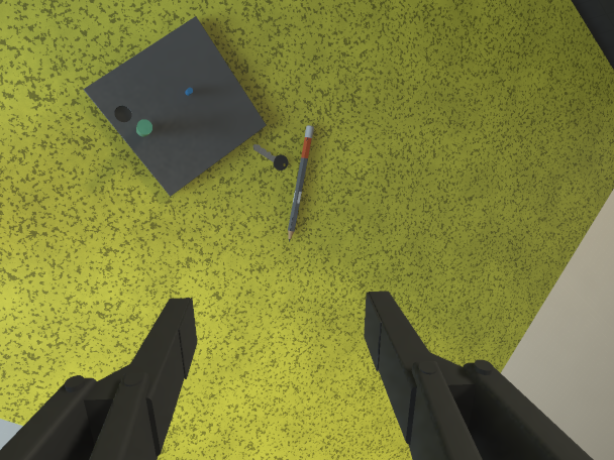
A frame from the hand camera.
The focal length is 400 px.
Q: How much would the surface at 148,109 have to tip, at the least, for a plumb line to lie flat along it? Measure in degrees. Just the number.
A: 90
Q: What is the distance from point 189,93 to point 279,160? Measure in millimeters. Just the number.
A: 128
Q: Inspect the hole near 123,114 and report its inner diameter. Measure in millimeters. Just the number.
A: 16
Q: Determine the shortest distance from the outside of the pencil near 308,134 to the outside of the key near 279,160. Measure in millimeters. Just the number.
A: 14
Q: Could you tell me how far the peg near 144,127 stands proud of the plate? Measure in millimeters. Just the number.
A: 56
